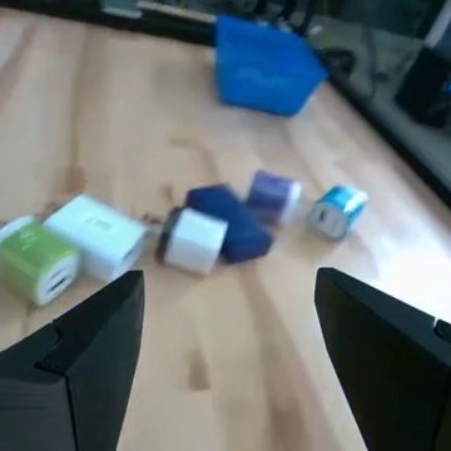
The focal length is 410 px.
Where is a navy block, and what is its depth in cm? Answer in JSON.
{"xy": [212, 199], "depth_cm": 28.2}
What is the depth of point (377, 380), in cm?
7.7
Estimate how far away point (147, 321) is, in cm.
21.4
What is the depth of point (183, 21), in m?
0.601
